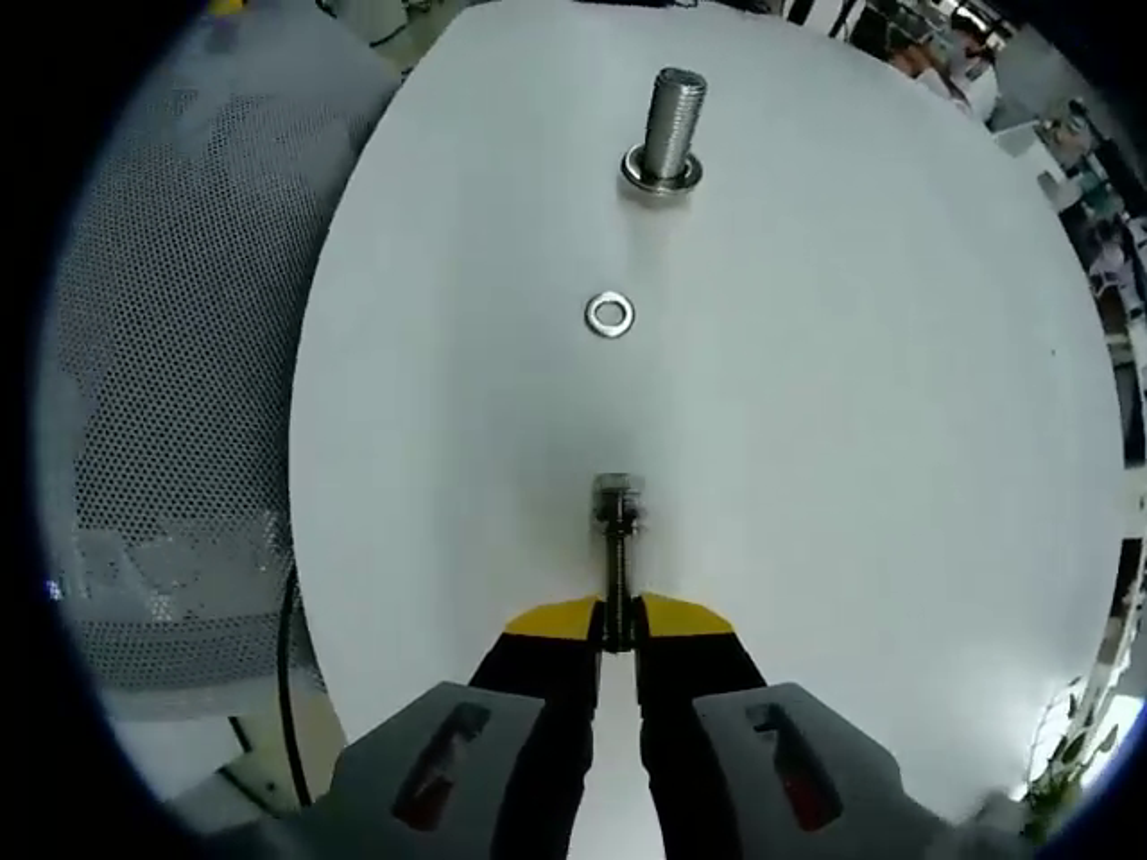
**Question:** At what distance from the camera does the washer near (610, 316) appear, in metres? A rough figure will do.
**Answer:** 0.14 metres

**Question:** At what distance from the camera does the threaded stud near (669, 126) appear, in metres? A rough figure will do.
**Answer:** 0.11 metres

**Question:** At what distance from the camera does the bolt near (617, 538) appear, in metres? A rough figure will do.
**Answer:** 0.13 metres

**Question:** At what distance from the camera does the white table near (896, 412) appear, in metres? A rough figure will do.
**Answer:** 0.14 metres

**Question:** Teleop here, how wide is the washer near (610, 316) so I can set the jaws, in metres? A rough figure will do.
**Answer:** 0.02 metres

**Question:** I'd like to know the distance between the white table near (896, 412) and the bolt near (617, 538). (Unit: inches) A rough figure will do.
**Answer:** 6 inches

